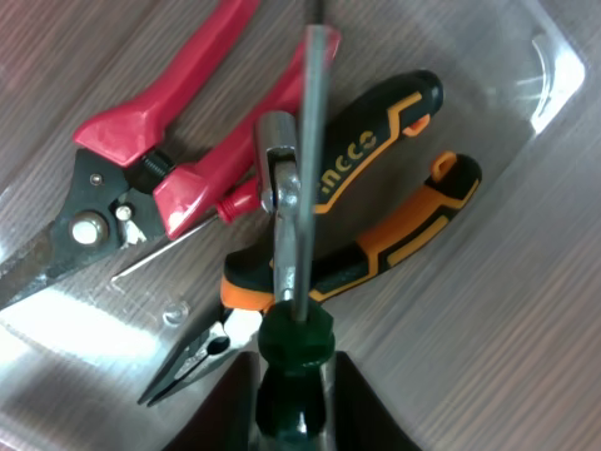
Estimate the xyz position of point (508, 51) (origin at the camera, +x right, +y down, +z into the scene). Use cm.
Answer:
(9.3, -7.7, 18.1)

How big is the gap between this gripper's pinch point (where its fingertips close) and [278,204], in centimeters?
5.2

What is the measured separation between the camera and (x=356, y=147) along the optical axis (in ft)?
0.435

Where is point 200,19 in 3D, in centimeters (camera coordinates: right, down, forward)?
(-3.8, -7.8, 15.3)

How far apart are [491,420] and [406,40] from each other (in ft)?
0.636

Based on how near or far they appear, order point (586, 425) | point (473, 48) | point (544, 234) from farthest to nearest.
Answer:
point (586, 425)
point (544, 234)
point (473, 48)

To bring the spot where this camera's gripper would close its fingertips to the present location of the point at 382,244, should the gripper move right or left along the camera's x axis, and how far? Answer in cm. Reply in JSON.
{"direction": "right", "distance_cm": 3.3}

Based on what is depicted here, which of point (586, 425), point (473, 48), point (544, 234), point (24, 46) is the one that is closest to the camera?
point (24, 46)

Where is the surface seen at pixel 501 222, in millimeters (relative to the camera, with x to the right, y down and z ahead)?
(96, -1, 195)

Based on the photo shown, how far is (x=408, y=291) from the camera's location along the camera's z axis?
7.51 inches

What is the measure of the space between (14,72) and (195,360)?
0.416 ft

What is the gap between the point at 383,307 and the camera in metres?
0.190

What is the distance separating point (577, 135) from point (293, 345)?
187mm

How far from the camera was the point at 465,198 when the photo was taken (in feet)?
0.498

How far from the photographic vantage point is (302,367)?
0.083 meters

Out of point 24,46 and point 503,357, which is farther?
point 503,357

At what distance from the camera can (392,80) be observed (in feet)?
0.456

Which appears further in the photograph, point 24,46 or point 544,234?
point 544,234

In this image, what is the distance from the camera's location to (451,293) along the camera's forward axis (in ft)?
0.642

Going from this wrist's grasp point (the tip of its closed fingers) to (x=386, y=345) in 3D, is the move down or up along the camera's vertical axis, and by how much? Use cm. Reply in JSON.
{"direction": "down", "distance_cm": 2.3}

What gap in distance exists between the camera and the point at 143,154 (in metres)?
0.144

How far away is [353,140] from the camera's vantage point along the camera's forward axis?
13.3 centimetres

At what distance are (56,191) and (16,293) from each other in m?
0.041

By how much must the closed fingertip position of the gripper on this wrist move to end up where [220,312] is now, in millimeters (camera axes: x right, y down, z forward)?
(-30, 1, 66)

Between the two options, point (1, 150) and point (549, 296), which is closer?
point (1, 150)

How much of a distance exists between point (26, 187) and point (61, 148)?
0.064 feet

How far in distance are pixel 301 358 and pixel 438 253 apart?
126 mm
